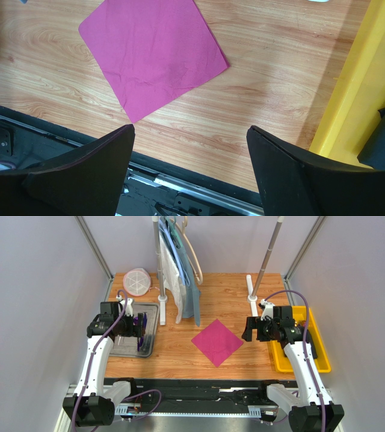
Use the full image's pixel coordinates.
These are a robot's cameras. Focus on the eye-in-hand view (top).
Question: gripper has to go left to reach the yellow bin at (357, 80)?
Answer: no

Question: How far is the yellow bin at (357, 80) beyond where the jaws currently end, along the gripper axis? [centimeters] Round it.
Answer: 7

